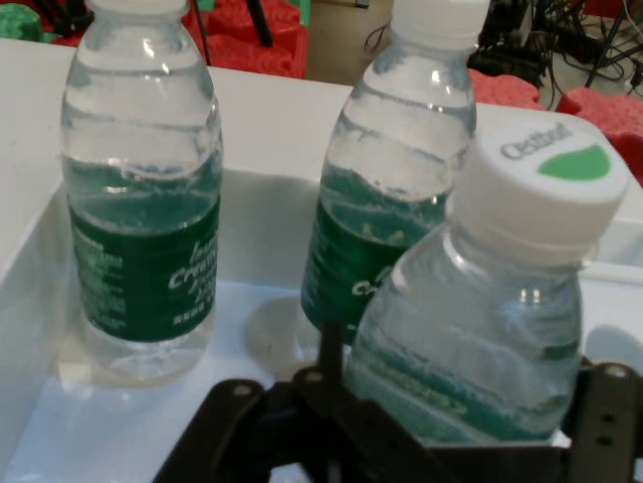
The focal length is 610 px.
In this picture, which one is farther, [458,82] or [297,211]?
[297,211]

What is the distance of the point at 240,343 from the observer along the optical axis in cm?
31.3

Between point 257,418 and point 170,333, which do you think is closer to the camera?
point 257,418

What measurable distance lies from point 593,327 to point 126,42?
21.0 centimetres

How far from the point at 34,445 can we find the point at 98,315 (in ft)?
0.200

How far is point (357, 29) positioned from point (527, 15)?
0.590 m

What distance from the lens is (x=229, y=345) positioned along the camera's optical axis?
311 mm

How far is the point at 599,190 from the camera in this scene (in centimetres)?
11.3

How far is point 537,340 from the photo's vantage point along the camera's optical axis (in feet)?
0.420

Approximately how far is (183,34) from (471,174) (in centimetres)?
12.4

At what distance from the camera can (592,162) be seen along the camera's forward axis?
11.9cm

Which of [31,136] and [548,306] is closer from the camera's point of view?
[548,306]

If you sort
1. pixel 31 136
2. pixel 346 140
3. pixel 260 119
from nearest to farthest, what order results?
pixel 346 140
pixel 31 136
pixel 260 119

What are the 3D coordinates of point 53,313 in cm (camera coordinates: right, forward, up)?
(-12.2, 27.8, -3.3)

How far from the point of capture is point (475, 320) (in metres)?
0.130

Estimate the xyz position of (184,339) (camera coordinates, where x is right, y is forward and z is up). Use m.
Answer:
(-0.062, 0.273, -0.044)

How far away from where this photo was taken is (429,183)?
0.230 meters

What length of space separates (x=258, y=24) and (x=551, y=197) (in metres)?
0.661

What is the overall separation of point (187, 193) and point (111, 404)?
0.115 metres

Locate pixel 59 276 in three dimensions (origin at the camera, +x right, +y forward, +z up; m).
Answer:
(-0.118, 0.277, -0.016)

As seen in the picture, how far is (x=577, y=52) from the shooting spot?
2194 mm

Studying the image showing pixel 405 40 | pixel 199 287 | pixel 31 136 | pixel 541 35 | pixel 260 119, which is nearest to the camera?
pixel 405 40

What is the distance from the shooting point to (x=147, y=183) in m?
0.214
